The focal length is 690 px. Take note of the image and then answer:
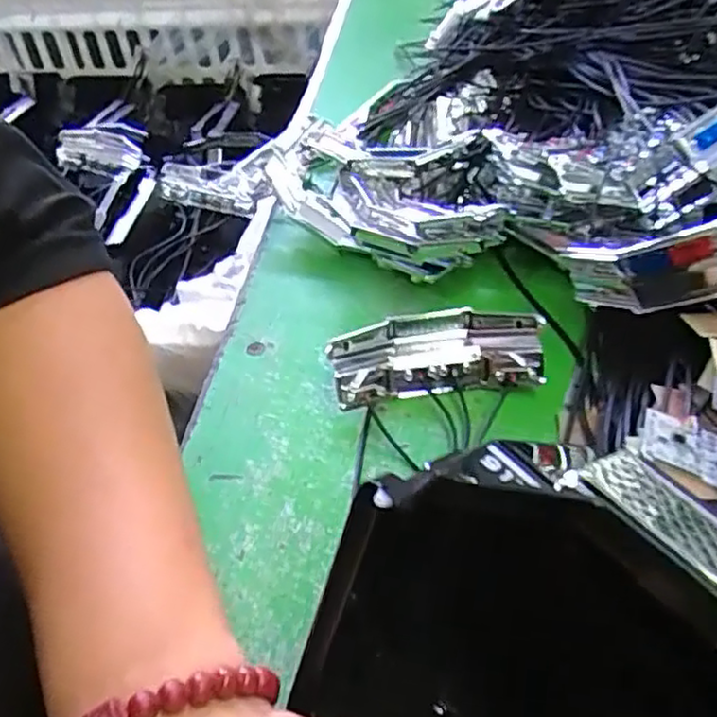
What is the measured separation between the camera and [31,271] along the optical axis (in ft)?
0.837

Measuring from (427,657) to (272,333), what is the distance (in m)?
0.193

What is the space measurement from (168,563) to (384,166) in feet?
0.828

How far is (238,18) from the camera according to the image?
3.001 ft

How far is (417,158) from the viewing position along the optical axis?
0.365 m

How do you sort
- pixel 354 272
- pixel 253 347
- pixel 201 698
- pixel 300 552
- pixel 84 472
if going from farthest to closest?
pixel 354 272 > pixel 253 347 > pixel 300 552 > pixel 84 472 > pixel 201 698

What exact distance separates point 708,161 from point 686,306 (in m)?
0.062

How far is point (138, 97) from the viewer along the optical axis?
0.959 meters

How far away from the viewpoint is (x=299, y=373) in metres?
0.345

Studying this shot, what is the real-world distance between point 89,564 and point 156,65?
2.968 feet

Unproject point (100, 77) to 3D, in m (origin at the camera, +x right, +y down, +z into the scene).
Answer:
(-0.363, -0.396, 0.972)

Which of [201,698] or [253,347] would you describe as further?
[253,347]

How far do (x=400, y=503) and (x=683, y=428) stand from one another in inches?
6.04

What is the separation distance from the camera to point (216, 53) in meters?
0.934

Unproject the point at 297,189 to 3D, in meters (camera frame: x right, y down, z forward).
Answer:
(-0.038, -0.104, 0.426)

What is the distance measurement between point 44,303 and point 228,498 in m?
0.108

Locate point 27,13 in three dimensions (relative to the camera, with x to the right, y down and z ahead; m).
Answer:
(-0.460, -0.480, 0.960)

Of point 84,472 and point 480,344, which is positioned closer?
point 84,472

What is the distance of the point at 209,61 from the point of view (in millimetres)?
943

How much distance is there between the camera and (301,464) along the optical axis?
12.05 inches

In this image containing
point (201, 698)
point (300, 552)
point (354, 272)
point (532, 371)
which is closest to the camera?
point (201, 698)

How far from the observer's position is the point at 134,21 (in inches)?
36.19

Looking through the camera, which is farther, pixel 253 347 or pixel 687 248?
pixel 253 347
